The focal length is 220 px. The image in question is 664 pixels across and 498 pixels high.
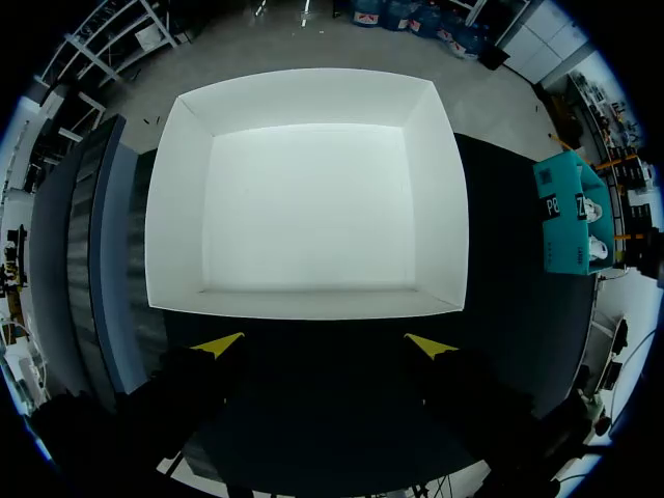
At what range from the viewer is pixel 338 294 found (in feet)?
1.087

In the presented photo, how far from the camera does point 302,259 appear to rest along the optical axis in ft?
1.133

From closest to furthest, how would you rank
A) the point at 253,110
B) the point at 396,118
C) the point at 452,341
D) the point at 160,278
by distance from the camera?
1. the point at 160,278
2. the point at 253,110
3. the point at 396,118
4. the point at 452,341

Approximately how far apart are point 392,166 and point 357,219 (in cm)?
11.6

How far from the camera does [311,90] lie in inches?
10.22

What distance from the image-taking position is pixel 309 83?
0.243 m

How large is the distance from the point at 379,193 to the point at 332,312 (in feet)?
0.716

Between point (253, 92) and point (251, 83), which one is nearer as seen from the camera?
point (251, 83)

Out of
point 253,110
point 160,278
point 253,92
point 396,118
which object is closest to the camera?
point 160,278

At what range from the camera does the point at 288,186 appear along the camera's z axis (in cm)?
34.5

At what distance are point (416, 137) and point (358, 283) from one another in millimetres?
260

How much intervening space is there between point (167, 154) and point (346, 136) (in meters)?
0.293

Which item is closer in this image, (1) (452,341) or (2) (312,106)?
(2) (312,106)

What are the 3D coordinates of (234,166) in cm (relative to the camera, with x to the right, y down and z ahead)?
(-16.7, -15.7, 34.4)

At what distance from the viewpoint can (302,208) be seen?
346mm

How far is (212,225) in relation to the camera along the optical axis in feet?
1.124

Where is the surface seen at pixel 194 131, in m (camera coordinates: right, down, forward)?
(-0.226, -0.208, 0.275)

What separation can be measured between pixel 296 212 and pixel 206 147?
21.9 cm

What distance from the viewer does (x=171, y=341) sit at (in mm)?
338

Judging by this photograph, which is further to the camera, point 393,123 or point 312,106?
point 393,123

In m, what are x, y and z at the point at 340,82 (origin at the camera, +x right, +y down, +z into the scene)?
(0.017, -0.245, 0.241)

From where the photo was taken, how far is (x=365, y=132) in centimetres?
34.7

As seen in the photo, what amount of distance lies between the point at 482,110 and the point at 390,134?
28.2 centimetres
